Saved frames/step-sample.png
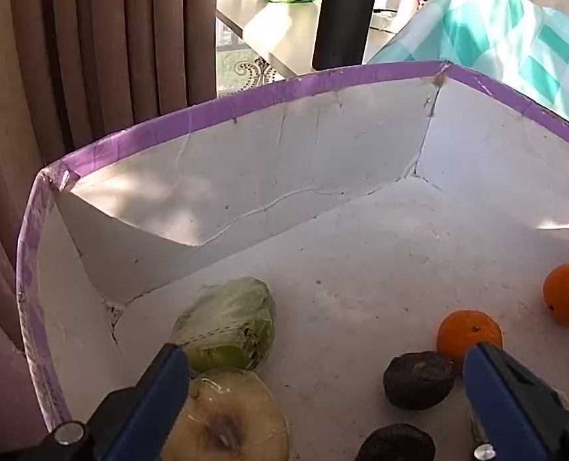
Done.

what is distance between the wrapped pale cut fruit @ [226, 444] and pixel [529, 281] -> 10.1 inches
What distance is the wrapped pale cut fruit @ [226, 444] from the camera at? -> 6.6 inches
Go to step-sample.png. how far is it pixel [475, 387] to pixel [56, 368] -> 5.1 inches
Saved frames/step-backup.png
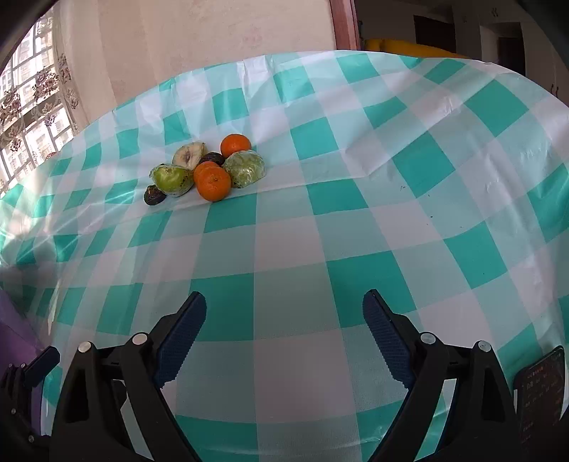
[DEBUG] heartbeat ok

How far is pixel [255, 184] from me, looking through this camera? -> 10.5 inches
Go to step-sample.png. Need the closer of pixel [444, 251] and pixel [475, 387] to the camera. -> Pixel [475, 387]
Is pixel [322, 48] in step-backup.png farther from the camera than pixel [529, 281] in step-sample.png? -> Yep
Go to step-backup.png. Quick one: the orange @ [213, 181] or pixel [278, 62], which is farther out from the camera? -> Pixel [278, 62]
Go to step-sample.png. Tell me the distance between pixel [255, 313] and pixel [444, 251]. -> 6.9 inches
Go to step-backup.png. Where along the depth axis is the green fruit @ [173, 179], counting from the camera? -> 9.9 inches
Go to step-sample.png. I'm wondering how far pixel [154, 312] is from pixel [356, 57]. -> 15.9 inches
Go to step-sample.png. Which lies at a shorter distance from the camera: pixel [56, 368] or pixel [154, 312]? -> Pixel [56, 368]
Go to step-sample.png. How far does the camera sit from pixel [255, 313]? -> 7.9 inches
